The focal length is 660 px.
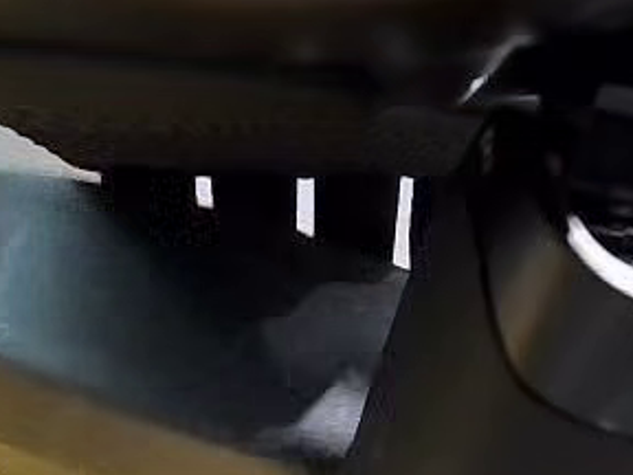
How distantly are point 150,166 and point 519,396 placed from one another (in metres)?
0.06

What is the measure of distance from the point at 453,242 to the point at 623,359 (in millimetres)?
22

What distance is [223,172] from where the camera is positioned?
9.2cm

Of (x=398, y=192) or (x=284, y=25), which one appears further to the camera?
(x=398, y=192)

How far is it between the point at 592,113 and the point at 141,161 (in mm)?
57

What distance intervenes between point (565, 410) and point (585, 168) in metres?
0.03

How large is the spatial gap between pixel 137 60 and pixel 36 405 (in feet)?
0.21

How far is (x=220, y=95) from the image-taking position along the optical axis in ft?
0.22

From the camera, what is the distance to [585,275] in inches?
2.55

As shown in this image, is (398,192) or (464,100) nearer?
(464,100)

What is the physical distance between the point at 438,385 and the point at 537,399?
0.039 ft

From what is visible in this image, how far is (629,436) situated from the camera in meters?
0.07

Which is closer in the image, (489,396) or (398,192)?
(489,396)

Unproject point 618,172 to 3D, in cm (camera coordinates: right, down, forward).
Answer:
(3.3, -0.7, 7.3)

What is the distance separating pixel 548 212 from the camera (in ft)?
0.22

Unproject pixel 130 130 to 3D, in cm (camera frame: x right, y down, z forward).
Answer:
(-2.1, -1.2, 7.8)

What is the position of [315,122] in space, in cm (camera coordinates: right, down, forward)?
(0.0, -1.2, 7.4)

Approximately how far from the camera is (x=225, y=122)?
7.4 centimetres

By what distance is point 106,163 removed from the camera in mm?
93

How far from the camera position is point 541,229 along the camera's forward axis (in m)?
0.07

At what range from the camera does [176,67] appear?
0.208 ft
